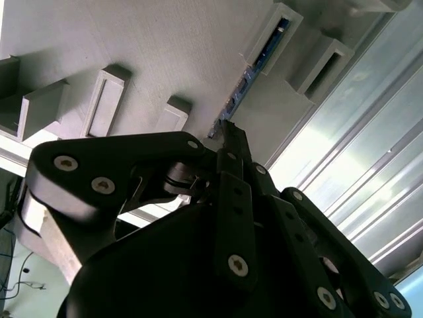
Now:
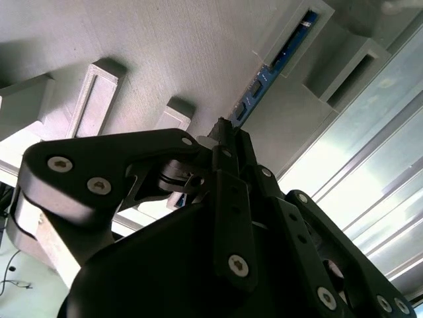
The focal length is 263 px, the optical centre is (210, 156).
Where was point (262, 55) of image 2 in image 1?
[245, 56]
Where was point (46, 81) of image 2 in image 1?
[62, 86]
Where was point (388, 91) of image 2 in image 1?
[362, 84]
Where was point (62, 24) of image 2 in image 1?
[75, 37]
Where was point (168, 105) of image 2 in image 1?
[168, 102]
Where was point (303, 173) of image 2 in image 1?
[292, 160]
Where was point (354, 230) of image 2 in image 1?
[342, 212]
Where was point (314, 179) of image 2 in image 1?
[301, 165]
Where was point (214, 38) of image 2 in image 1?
[205, 44]
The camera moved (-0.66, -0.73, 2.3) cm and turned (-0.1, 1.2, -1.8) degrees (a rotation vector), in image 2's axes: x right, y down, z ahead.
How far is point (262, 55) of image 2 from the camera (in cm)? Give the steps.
In image 1: (245, 56)
Lens distortion: small
Corrected for the turn = (245, 56) rotated by (0.1, -1.2, 1.8) degrees = (243, 57)
Disparity in x = 243 - 262 = -19 px
Pixels from centre = 243 - 210 = 33 px
Depth = (focal length × move right - pixels from centre × move ahead) / disparity = (263 × (-0.66) - 33 × 2.3) / (-19) = (-173.58 - 75.9) / (-19) = -249.48 / (-19) = 13.1 cm
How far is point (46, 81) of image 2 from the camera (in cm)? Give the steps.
In image 1: (62, 86)
Lens distortion: small
Corrected for the turn = (62, 86) rotated by (0.1, -1.2, 1.8) degrees = (57, 80)
Disparity in x = 57 - 46 = 11 px
Pixels from centre = 57 - 210 = -153 px
Depth = (focal length × move right - pixels from centre × move ahead) / disparity = (263 × (-0.66) - (-153) × 2.3) / 11 = (-173.58 - (-351.9)) / 11 = 178.32 / 11 = 16.2 cm
